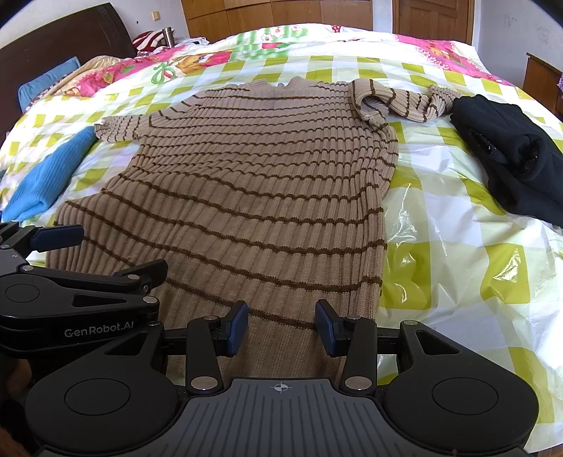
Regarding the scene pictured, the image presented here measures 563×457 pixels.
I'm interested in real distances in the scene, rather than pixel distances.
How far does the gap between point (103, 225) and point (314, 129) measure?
0.27m

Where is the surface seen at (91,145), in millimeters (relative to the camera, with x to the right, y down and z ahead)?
(-408, -212, 428)

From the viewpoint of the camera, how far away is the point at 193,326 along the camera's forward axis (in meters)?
0.09

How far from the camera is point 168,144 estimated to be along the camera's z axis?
1.155 ft

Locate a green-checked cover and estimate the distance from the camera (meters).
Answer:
(457, 218), 0.197 meters

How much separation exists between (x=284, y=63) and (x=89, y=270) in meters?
0.58

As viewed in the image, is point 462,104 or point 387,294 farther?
point 462,104

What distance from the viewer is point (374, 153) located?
10.00 inches

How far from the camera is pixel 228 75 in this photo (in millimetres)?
533

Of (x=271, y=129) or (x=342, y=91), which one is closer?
(x=271, y=129)

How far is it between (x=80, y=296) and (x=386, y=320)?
0.19 meters

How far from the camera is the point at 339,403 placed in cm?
5.1

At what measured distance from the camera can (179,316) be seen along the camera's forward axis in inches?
7.08

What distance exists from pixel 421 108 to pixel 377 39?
0.65 metres

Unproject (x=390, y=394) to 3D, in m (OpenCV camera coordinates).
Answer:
(0.026, 0.036, 0.051)

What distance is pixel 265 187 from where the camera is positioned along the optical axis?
0.819 ft

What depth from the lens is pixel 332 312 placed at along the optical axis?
11.2cm

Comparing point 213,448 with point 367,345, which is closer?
point 213,448
